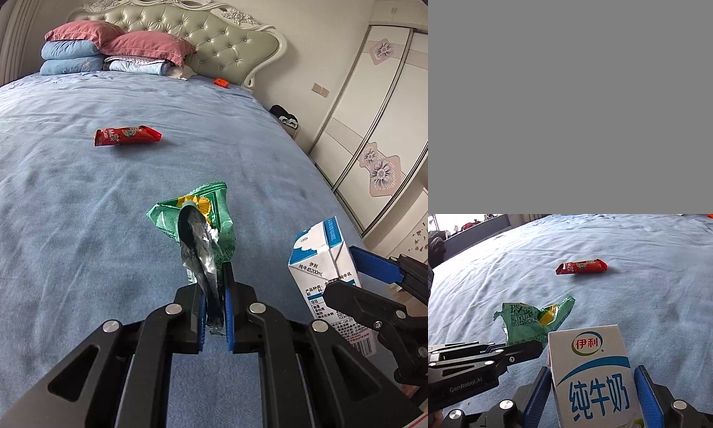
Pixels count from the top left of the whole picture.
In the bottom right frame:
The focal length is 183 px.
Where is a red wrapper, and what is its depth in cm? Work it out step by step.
Position in the image: (582, 267)
Edges: (556, 268), (607, 265)
Size in pixels = sqrt((607 - 556)^2 + (268 - 265)^2) = 51 px
Physical size ≈ 11.2 cm
Distance = focal length * physical size / size in pixels = 183 * 11.2 / 51 = 40.2 cm
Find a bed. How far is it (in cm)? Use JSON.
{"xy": [696, 303], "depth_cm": 26.8}
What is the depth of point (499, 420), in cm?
6.3
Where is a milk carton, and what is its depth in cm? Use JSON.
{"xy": [601, 410], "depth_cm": 9.8}
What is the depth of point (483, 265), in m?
0.632
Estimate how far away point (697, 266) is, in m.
0.367
